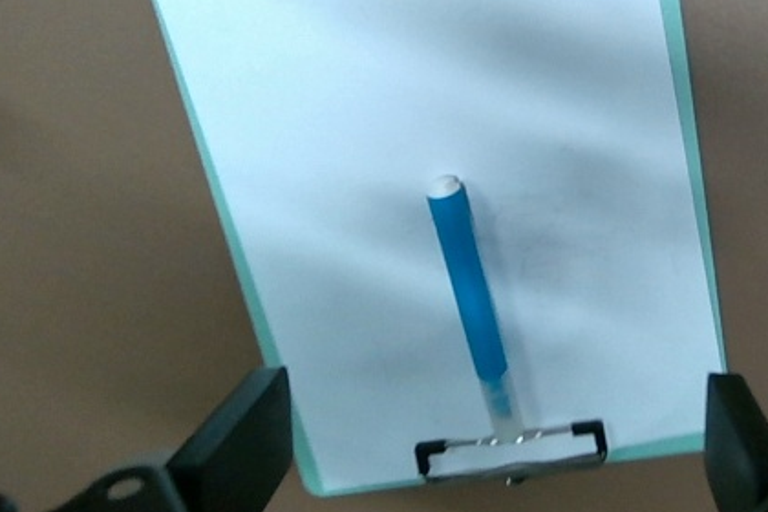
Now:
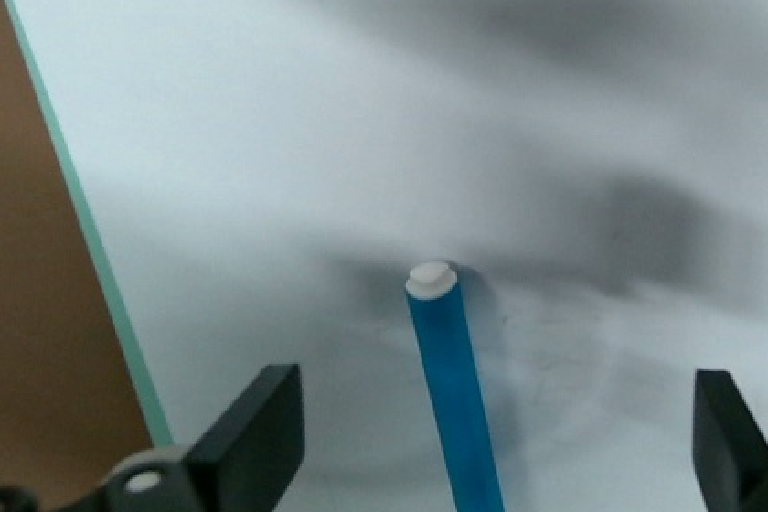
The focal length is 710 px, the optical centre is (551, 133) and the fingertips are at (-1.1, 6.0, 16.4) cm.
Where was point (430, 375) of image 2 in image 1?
[448, 257]
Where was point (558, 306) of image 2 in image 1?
[530, 203]
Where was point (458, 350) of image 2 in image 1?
[465, 236]
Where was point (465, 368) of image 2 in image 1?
[470, 249]
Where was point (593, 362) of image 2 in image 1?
[558, 243]
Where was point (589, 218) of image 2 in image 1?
[546, 148]
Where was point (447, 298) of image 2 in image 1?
[455, 197]
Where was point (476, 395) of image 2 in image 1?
[479, 268]
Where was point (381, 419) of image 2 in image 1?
[416, 303]
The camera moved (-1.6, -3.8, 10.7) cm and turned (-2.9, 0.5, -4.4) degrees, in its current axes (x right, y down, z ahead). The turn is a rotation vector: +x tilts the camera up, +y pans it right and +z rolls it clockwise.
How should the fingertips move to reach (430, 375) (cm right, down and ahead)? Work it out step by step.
In image 1: (448, 257)
Lens distortion: small
With the camera's turn undone = (448, 257) rotated by (2.9, -0.5, 4.4) degrees = (435, 212)
Disparity in y = 212 − 375 = -163 px
Pixels from centre = 212 − 133 = 79 px
Depth = (focal length × move down − pixels from centre × move ahead) ÷ disparity = (710 × (-3.8) − 79 × 10.7) ÷ (-163) = (-2698 − 845.3) ÷ (-163) = -3543.3 ÷ (-163) = 21.7 cm
Right of the camera = (x − centre x) × depth ÷ focal length = (430 − 551) × 21.7 ÷ 710 = -3.7 cm
Down from the camera = (y − centre y) × depth ÷ focal length = (375 − 133) × 21.7 ÷ 710 = 7.4 cm
From the fingertips = (right, down, depth) − fingertips = (-3.7, 7.4, 21.7) − (-1.1, 6.0, 16.4) = (-2.6, 1.4, 5.3) cm
Between the fingers? no
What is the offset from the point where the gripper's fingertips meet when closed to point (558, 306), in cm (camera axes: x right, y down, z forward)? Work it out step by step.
In image 1: (530, 203)
Lens distortion: small
With the camera's turn undone = (530, 203) rotated by (2.9, -0.5, 4.4) degrees = (520, 165)
Disparity in y = 165 − 306 = -141 px
Pixels from centre = 165 − 133 = 32 px
Depth = (focal length × move down − pixels from centre × move ahead) ÷ disparity = (710 × (-3.8) − 32 × 10.7) ÷ (-141) = (-2698 − 342.4) ÷ (-141) = -3040.4 ÷ (-141) = 21.6 cm
Right of the camera = (x − centre x) × depth ÷ focal length = (558 − 551) × 21.6 ÷ 710 = 0.2 cm
Down from the camera = (y − centre y) × depth ÷ focal length = (306 − 133) × 21.6 ÷ 710 = 5.3 cm
From the fingertips = (right, down, depth) − fingertips = (0.2, 5.3, 21.6) − (-1.1, 6.0, 16.4) = (1.3, -0.7, 5.2) cm
Between the fingers? no
